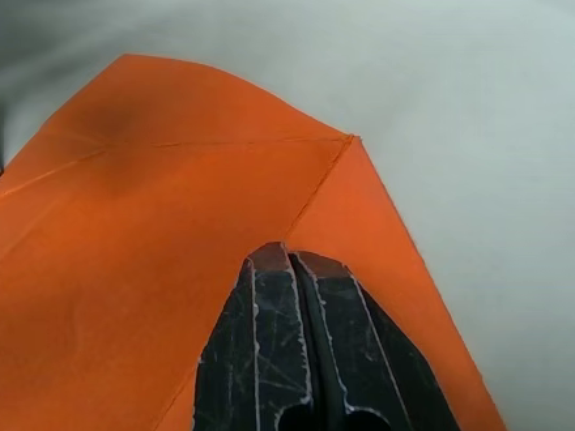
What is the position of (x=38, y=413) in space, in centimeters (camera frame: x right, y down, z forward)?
(-4.4, 3.5, 8.8)

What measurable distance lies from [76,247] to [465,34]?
0.129 m

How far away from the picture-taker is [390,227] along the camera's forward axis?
115mm

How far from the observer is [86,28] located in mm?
152

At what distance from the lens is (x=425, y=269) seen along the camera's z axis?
0.110 metres

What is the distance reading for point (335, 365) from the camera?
6.4 centimetres

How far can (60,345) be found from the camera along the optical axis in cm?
9.5

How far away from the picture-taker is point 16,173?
0.388 ft

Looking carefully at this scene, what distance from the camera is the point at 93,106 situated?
13.2 centimetres

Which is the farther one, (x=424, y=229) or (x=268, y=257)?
(x=424, y=229)

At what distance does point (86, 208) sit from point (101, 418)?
47 millimetres

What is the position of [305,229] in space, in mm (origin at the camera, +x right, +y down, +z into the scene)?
(4, 3, 113)

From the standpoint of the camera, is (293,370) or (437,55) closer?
(293,370)

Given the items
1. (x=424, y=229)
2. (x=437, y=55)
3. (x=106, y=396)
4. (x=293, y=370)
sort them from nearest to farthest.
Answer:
(x=293, y=370) → (x=106, y=396) → (x=424, y=229) → (x=437, y=55)

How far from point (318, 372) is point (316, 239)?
0.159 feet

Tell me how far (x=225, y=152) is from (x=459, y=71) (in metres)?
0.074

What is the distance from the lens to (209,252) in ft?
0.357

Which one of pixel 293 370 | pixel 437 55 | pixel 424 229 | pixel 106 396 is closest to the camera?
pixel 293 370

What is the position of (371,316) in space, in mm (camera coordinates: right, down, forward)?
(12, 14, 73)

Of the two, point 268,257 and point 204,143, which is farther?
point 204,143

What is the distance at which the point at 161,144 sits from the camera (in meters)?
0.126

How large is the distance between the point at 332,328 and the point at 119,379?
46 mm

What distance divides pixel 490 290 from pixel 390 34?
3.43 inches
